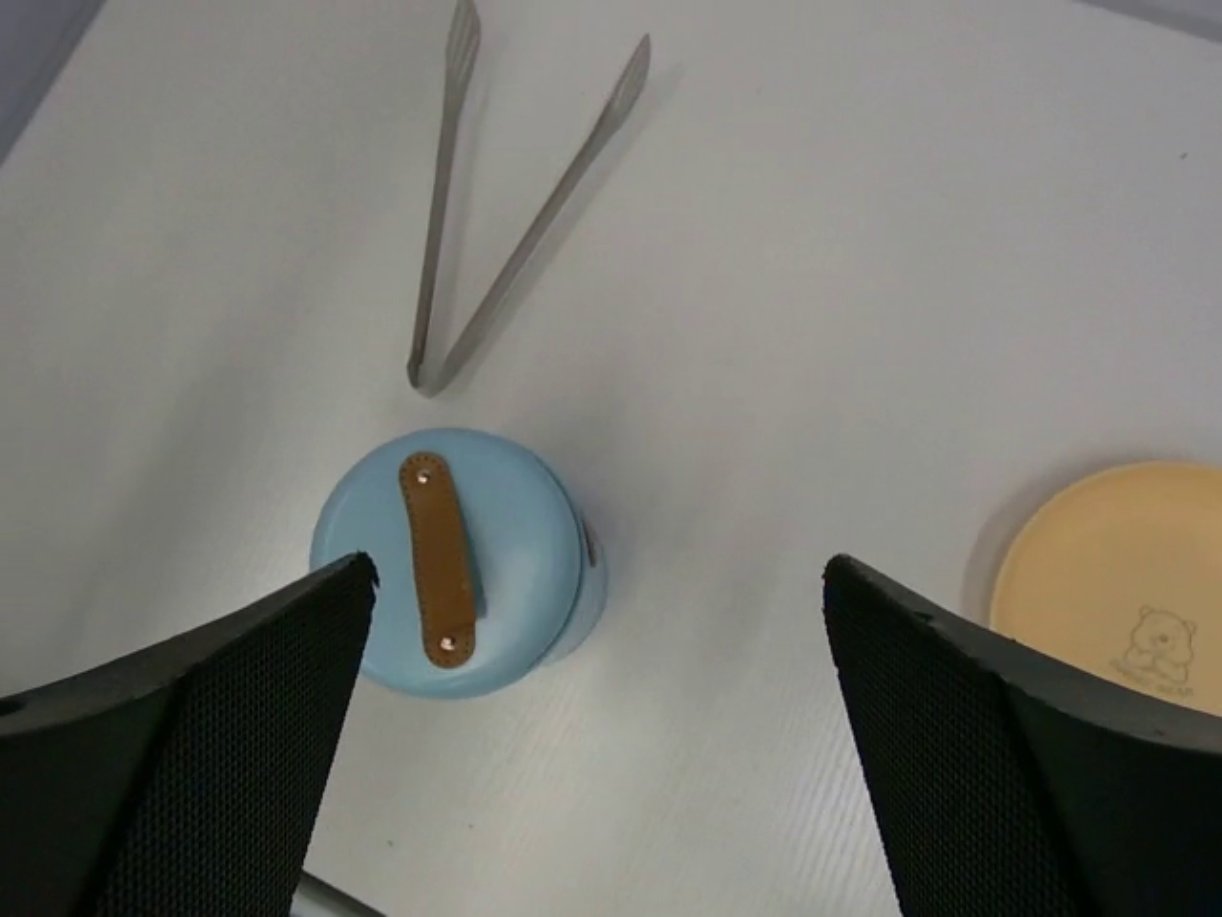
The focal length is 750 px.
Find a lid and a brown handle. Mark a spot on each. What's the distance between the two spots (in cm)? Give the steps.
Lid: at (520, 520), depth ≈ 29.1 cm
Brown handle: at (430, 497), depth ≈ 28.7 cm
Gap in the image plane ≈ 3.5 cm
Depth gap = 29.1 − 28.7 = 0.4 cm
Total distance = √(gap in the image plane² + depth gap²) = √(3.5² + 0.4²) = 3.5 cm
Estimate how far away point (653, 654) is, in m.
0.435
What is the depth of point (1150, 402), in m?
0.442
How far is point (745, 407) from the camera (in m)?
0.461
